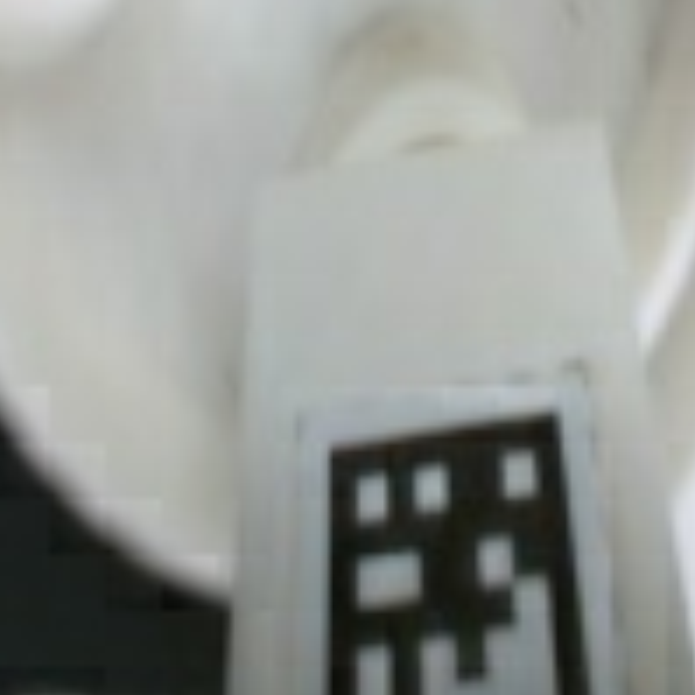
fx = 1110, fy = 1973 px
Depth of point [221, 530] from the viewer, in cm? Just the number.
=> 14.3
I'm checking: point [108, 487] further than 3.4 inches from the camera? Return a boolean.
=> true
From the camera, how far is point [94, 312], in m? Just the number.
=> 0.146
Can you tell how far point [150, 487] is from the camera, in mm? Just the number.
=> 143
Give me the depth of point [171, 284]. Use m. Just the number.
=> 0.149
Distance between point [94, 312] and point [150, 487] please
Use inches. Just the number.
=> 0.6
